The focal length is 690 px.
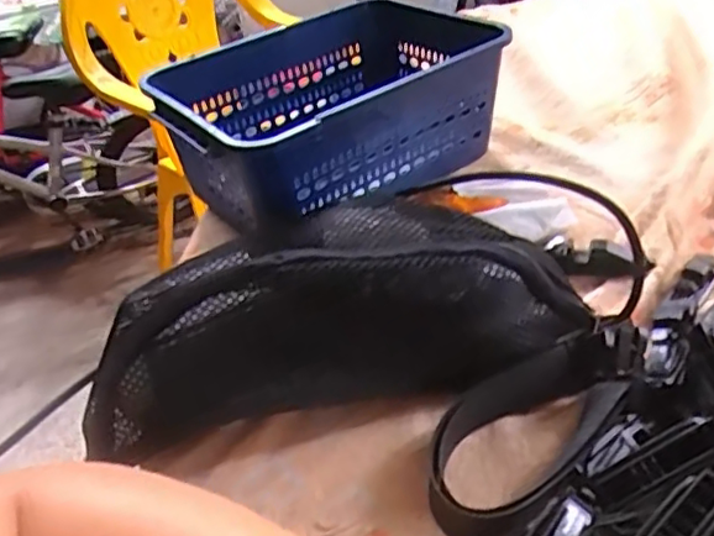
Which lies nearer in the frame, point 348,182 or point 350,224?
point 350,224

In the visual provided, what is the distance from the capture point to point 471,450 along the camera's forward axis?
13.79 inches

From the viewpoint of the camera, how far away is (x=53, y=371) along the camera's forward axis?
5.153 ft

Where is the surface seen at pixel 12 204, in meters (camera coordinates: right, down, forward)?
(-0.920, -0.170, 1.836)

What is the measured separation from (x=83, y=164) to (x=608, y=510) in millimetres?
1774

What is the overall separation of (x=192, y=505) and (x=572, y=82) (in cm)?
55.8

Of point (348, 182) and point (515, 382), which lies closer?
point (515, 382)

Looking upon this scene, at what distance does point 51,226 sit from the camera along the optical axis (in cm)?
186.3

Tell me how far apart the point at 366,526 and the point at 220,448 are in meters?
0.088

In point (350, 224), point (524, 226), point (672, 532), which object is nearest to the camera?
point (672, 532)

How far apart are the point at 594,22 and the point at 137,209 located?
1.508m

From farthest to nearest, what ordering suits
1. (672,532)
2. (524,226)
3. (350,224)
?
1. (524,226)
2. (350,224)
3. (672,532)

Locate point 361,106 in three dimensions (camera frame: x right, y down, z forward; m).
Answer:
(0.003, -0.108, 0.458)

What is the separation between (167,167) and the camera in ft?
5.361

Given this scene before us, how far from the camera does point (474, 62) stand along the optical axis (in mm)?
506

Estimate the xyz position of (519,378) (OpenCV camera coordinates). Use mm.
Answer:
(85, 57, 359)

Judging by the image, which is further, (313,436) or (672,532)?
(313,436)

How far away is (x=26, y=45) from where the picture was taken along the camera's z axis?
175.1 cm

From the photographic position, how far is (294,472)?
1.132ft

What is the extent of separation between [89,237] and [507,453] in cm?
169.1

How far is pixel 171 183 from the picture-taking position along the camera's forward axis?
1.636 meters

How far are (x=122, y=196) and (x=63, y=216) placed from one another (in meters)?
0.168

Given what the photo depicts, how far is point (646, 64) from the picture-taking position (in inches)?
27.23
